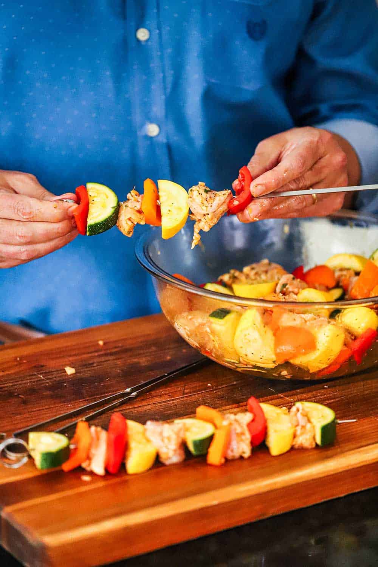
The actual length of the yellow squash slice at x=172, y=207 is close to 4.5 cm.
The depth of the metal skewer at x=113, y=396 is 71.9 cm.
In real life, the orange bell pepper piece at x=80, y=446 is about 3.7 cm long.
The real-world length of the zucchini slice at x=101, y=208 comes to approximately 4.0 cm.
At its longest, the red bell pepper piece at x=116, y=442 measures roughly 4.4 cm.
